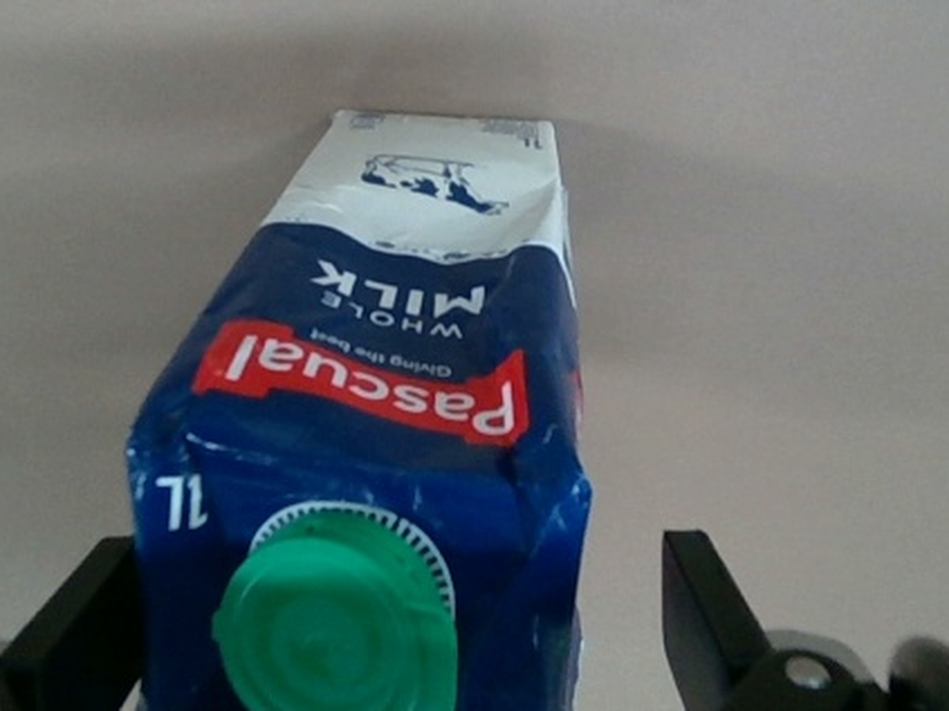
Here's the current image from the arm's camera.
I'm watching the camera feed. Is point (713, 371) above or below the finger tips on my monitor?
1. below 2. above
2.
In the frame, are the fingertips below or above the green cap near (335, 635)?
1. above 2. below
1.
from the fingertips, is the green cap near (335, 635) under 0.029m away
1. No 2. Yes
1.
